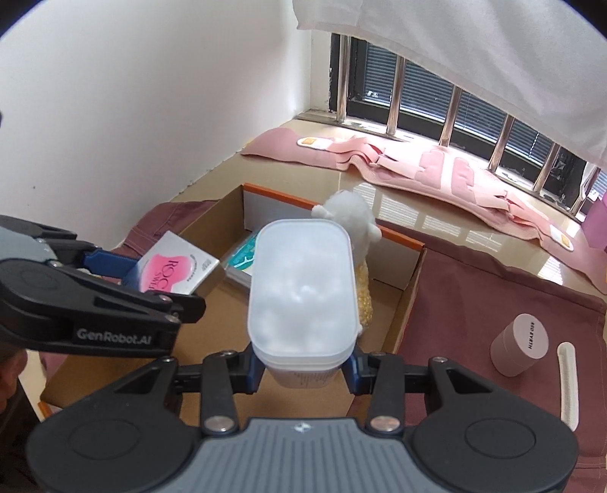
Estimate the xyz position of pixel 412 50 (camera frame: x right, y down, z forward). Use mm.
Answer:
(206, -424, 378)

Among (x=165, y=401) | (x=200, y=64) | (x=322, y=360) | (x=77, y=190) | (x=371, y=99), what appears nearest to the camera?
(x=165, y=401)

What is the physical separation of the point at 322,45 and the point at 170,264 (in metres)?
0.731

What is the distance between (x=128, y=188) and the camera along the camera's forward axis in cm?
35.1

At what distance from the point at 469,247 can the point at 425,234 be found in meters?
0.085

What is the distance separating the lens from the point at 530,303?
29.7cm

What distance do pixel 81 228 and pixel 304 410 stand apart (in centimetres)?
36.4

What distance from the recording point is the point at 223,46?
0.367 meters

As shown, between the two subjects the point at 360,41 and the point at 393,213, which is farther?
the point at 360,41

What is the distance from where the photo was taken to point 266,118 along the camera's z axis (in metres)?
0.590

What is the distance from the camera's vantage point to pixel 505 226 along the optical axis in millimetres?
404

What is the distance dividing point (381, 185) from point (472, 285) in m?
0.238

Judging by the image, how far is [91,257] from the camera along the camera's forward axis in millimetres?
158

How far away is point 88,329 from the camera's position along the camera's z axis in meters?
0.079

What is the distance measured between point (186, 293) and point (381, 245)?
0.652 feet

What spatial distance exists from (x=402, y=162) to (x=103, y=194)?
532 millimetres

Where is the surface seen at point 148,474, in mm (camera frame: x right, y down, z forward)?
(-28, 37, 36)

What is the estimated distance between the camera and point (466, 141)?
58.4 cm

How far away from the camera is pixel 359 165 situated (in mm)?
476

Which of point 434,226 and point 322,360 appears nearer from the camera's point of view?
point 322,360

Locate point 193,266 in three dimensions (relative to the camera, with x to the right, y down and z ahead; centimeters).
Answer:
(-7.7, -0.6, 18.9)

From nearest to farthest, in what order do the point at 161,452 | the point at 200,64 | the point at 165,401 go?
the point at 161,452 → the point at 165,401 → the point at 200,64

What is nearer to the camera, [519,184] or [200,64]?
[200,64]
